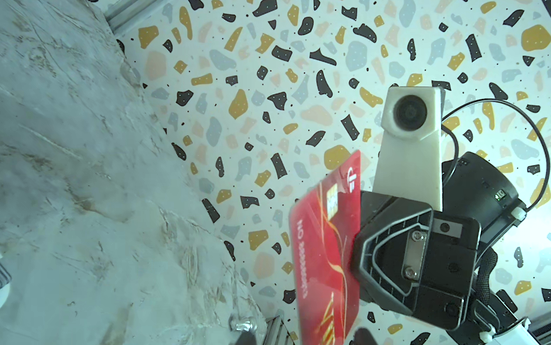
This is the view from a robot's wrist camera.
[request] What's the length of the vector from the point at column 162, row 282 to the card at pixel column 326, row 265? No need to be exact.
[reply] 36 centimeters
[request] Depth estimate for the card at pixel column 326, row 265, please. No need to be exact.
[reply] 10 centimeters
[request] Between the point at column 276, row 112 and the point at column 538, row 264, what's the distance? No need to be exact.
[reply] 65 centimeters
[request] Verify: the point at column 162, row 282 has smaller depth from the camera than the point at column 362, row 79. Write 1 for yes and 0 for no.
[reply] 1
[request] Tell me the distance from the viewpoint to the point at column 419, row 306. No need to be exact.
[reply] 17 centimeters
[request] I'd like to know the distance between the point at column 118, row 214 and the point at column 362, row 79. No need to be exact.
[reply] 52 centimeters
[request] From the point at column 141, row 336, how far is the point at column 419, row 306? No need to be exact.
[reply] 30 centimeters
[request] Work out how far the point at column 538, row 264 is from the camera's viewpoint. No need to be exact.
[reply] 58 centimeters
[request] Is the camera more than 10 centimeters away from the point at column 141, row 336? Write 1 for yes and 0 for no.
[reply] 1
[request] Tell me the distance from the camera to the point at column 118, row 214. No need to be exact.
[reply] 40 centimeters
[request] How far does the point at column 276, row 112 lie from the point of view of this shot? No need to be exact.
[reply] 68 centimeters
